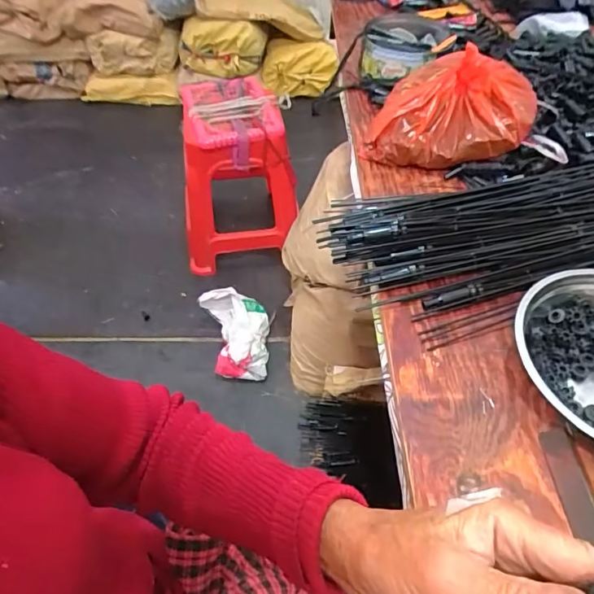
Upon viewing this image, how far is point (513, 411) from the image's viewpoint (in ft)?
1.66

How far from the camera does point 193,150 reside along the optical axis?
51.46 inches

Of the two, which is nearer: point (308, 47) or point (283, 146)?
point (283, 146)

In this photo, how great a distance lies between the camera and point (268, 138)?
4.355 feet

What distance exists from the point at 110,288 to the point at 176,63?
1.25m

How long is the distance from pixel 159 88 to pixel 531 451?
233.4cm

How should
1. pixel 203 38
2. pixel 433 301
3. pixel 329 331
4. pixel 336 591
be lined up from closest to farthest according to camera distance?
1. pixel 336 591
2. pixel 433 301
3. pixel 329 331
4. pixel 203 38

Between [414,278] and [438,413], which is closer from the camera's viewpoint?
[438,413]

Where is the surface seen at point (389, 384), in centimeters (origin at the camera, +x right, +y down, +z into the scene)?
(11.1, 10.5, 56.0)

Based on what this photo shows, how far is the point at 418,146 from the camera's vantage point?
74.9cm

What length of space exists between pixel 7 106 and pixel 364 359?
226.1 centimetres

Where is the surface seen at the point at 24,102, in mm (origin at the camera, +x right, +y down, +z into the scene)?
(-1343, -959, 2301)

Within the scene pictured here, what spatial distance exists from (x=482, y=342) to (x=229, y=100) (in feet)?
3.73

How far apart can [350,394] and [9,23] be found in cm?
225.3

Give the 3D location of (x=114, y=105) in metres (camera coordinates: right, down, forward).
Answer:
(-0.881, -0.924, 2.255)

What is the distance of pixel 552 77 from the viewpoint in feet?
3.03

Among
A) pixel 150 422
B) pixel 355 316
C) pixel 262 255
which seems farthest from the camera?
pixel 262 255

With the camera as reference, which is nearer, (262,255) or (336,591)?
(336,591)

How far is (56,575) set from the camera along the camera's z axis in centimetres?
24.4

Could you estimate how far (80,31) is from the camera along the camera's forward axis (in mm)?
2133

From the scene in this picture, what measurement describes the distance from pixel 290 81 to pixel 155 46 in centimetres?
66.8

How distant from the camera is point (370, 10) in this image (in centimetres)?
128.7

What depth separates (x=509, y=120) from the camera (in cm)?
72.6
